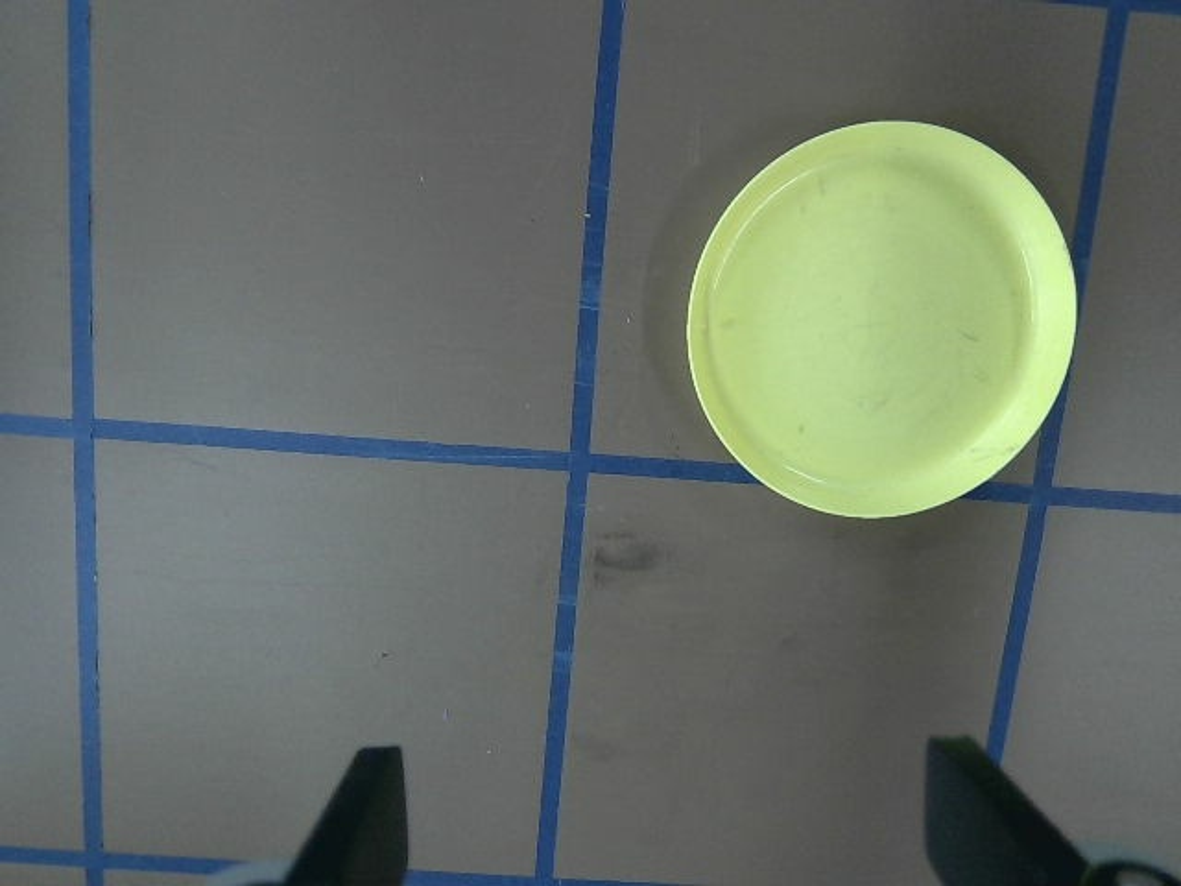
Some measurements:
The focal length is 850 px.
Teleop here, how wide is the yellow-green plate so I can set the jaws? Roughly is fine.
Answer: I'd put it at 0.18 m.
